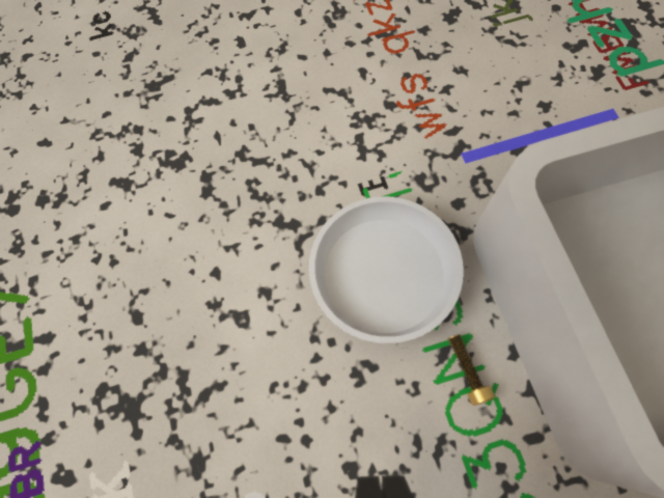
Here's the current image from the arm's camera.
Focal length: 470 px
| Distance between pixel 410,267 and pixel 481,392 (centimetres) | 4.7cm |
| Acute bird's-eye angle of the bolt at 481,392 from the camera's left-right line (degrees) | 70° |
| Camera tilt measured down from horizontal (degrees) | 70° |
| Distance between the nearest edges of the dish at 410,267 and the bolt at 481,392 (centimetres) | 0.6cm |
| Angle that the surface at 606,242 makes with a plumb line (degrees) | 90° |
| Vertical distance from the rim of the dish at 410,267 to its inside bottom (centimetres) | 0.9cm |
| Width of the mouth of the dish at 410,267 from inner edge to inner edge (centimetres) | 4.7cm |
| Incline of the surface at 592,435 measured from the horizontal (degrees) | 90° |
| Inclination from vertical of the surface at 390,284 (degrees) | 90° |
